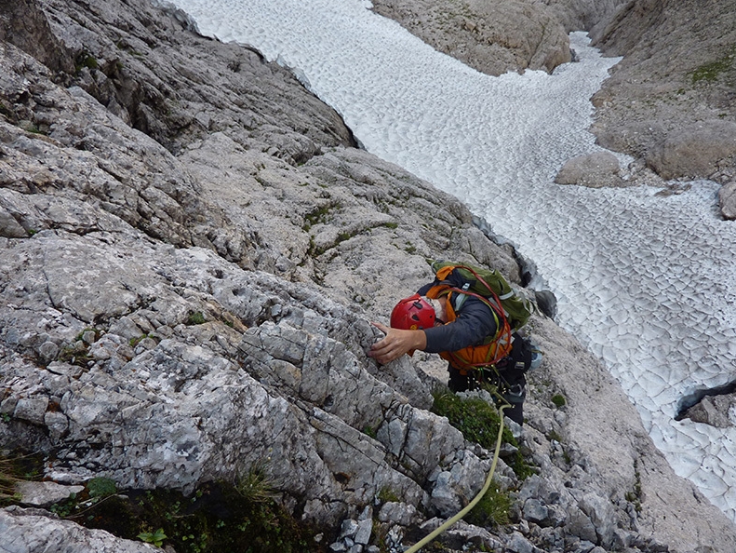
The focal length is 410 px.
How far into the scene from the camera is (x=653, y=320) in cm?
1200

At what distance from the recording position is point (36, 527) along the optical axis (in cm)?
206

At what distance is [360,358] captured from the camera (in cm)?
434

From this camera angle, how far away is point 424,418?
4.18 meters

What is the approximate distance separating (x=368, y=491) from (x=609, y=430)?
6380mm

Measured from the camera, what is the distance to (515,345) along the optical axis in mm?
5926

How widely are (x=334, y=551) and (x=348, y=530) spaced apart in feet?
0.59

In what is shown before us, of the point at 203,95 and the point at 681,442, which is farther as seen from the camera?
the point at 203,95

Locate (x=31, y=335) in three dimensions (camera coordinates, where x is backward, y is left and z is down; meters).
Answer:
(-2.76, 2.29, 0.40)

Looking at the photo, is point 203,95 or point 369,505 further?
point 203,95

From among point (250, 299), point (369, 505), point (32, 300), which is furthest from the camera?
point (250, 299)

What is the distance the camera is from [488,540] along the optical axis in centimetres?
375

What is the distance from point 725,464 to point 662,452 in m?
1.56

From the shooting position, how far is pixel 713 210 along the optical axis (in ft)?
50.1

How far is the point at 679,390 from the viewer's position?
34.1 ft

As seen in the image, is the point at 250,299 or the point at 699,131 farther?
the point at 699,131

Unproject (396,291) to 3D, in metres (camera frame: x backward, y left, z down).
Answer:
(-7.99, -0.57, 0.30)

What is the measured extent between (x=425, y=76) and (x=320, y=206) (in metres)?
21.3

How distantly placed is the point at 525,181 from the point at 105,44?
1702cm

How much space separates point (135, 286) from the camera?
3.52m

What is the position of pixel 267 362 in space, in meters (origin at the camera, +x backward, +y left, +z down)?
(-3.55, 0.88, 0.75)

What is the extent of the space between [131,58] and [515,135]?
64.1 feet

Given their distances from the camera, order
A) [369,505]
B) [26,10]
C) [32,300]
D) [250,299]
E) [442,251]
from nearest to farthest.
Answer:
[32,300]
[369,505]
[250,299]
[26,10]
[442,251]
